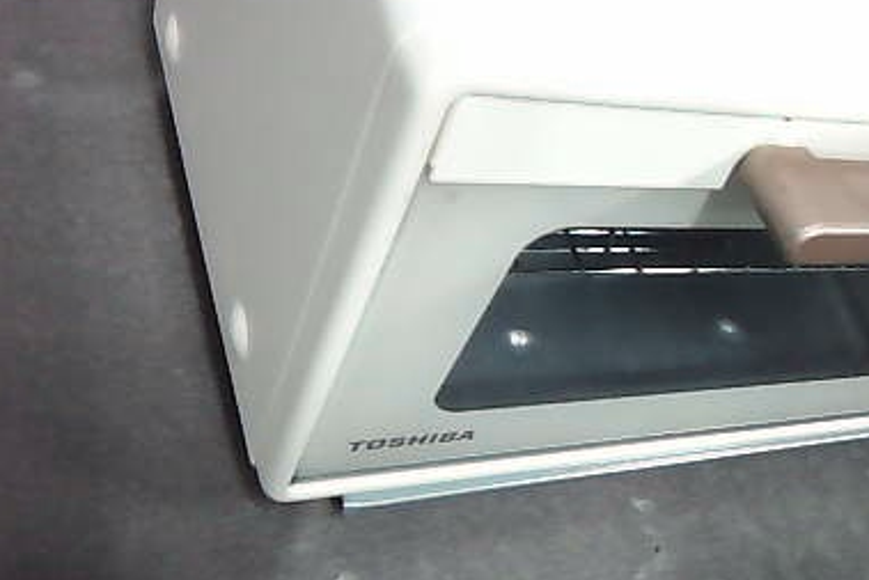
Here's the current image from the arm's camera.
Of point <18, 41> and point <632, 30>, point <18, 41> is lower.
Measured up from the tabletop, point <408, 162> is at 180 millimetres.
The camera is 324 millimetres above the tabletop.
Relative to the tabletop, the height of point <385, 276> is 142 millimetres.
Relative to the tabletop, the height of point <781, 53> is 209 millimetres.
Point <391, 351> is 108 millimetres above the tabletop.
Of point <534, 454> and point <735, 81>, point <534, 454> is lower.
